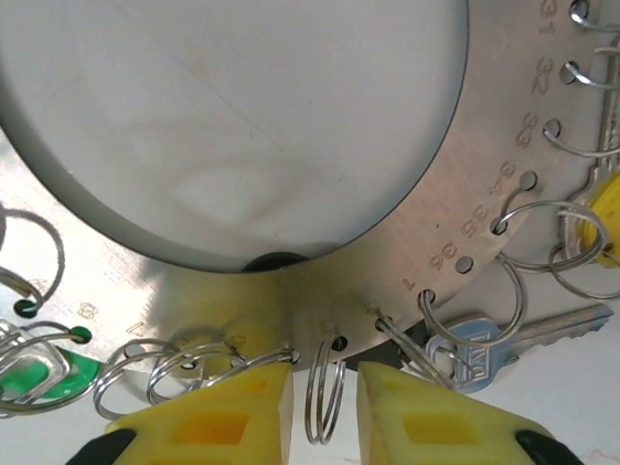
Quick one: pixel (566, 271) or pixel (207, 151), which is farther out from the camera?
pixel (566, 271)
Pixel (223, 453) — depth?
5.9 centimetres
How much more distant than pixel (64, 314) is pixel (587, 458)?
4.3 centimetres
